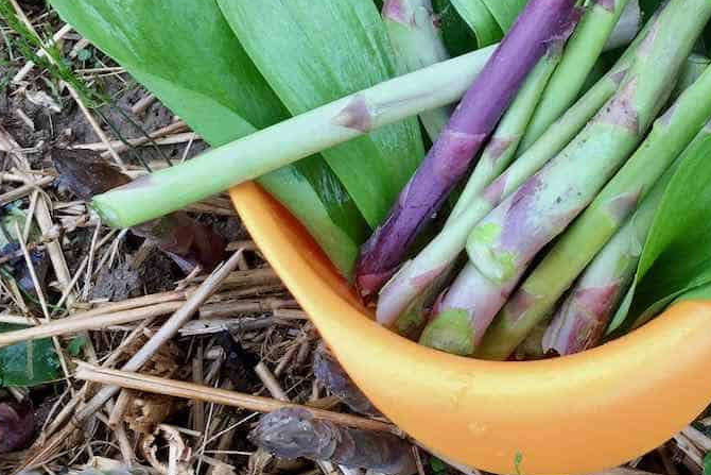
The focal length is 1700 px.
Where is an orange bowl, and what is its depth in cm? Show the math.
Location: (513, 393)
Endpoints: (257, 244), (696, 412)
Size in the image = sqrt((696 - 257)^2 + (412 - 244)^2) = 470 px
Real size ≈ 10.6 cm
Distance = focal length * real size / size in the image = 1700 * 10.6 / 470 = 38.3 cm
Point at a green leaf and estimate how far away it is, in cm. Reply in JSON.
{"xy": [167, 16], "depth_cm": 40.9}
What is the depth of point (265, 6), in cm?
40.8
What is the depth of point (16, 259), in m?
0.492
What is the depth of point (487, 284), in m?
0.399
